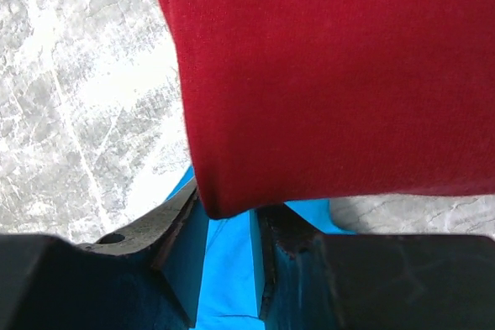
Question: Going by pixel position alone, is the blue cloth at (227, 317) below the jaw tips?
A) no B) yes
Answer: B) yes

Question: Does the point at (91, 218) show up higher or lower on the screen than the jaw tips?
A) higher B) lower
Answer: B) lower

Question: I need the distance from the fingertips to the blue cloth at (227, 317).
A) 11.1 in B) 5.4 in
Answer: B) 5.4 in

